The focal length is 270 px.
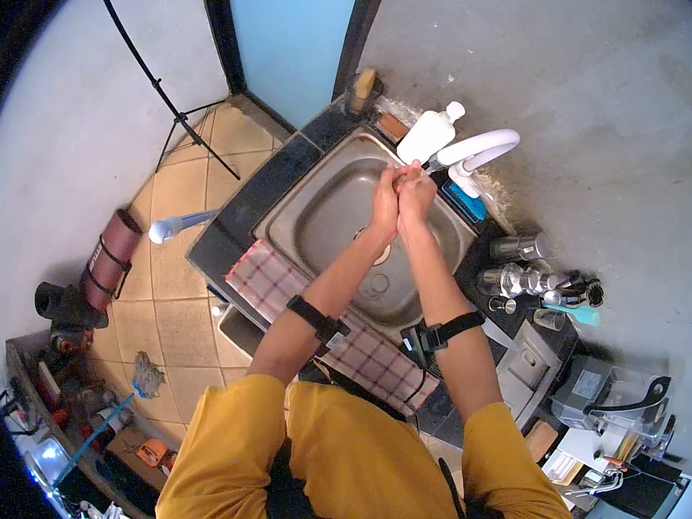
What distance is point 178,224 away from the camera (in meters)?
0.296

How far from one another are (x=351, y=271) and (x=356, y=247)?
0.120 ft

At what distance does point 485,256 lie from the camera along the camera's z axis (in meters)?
0.669

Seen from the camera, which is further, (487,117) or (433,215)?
(433,215)

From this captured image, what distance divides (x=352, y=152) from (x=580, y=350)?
1104 millimetres

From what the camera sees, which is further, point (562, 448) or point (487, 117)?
point (562, 448)

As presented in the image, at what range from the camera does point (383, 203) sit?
416mm

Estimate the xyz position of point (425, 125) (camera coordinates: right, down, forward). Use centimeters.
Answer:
(16.0, -28.6, 49.6)

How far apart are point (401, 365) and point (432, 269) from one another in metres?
0.347

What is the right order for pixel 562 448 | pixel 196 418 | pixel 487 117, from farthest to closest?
pixel 562 448 → pixel 487 117 → pixel 196 418

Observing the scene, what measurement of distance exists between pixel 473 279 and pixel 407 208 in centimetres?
38.0

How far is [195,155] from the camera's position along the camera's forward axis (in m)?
1.321

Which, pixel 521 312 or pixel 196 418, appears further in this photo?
pixel 521 312

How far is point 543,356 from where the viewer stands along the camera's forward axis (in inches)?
27.82

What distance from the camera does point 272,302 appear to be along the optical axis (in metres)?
0.572

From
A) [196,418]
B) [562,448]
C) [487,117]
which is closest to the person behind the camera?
[196,418]

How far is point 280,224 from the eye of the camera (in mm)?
601

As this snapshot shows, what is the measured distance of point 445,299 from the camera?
0.352 metres

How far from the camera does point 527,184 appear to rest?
1.541 feet

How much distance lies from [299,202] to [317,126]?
0.657 ft

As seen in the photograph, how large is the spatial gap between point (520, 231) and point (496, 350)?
0.361 meters

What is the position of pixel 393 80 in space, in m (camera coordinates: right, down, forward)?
(0.094, -0.403, 0.493)

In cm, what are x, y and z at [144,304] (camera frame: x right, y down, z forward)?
(-131.7, 27.6, 134.0)
